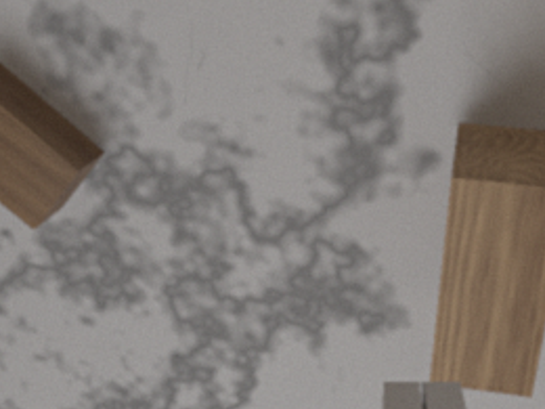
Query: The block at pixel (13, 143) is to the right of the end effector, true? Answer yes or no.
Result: no
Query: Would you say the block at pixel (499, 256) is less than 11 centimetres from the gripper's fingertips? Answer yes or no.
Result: yes
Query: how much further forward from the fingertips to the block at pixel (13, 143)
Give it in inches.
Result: Estimated 4.8 inches.
